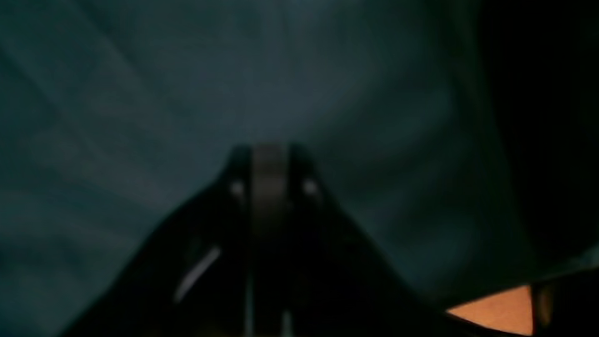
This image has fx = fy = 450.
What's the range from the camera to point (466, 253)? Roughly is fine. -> Roughly 24 centimetres.
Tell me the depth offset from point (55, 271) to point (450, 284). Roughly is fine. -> Roughly 5 centimetres.
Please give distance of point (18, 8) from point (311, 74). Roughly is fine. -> Roughly 13 centimetres.
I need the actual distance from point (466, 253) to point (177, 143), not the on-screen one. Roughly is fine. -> Roughly 15 centimetres.
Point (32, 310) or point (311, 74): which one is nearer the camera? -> Point (32, 310).
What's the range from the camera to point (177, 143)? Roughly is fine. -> Roughly 20 centimetres.
